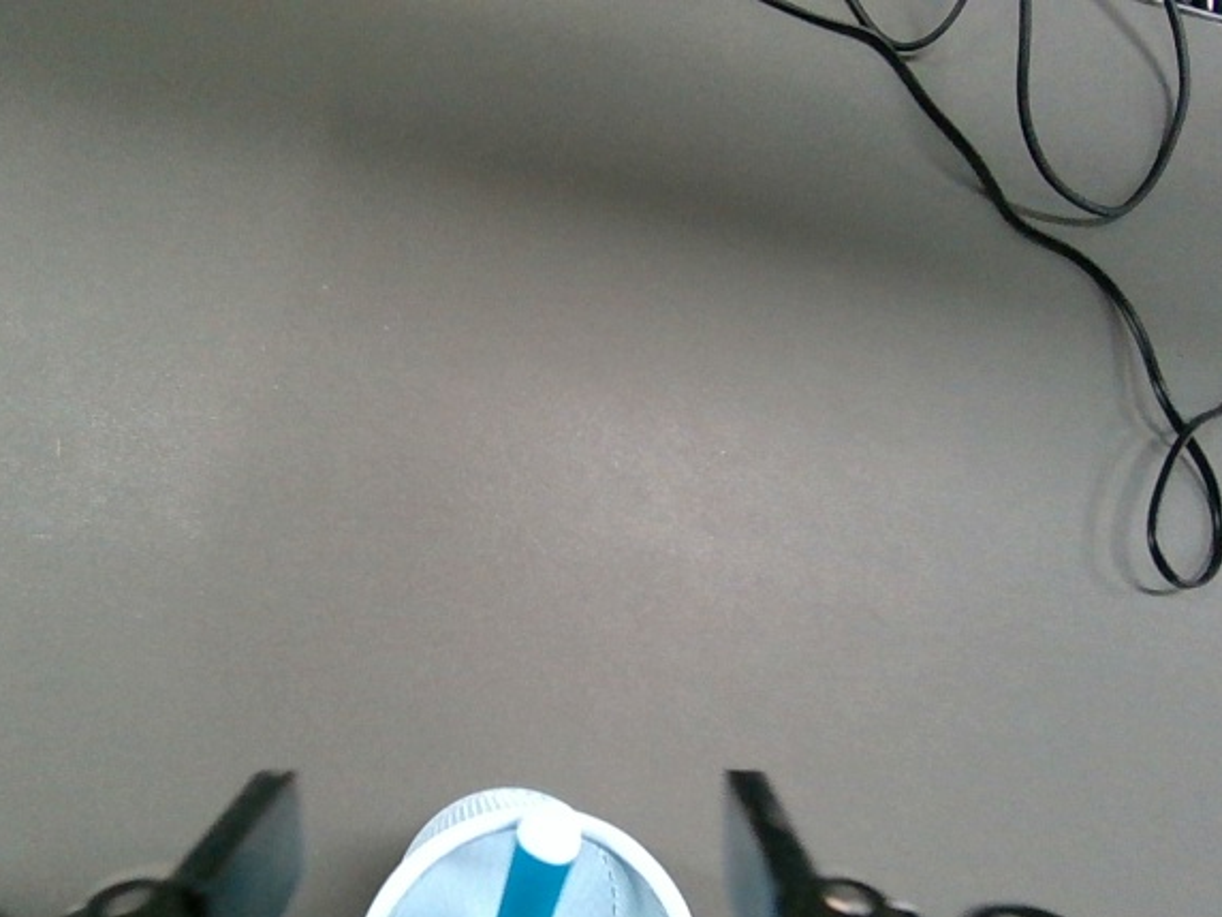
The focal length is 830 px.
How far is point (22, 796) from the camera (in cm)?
28.7
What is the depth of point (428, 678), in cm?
31.3
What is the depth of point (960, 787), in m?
0.328
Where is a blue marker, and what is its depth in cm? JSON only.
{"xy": [550, 832], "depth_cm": 20.5}
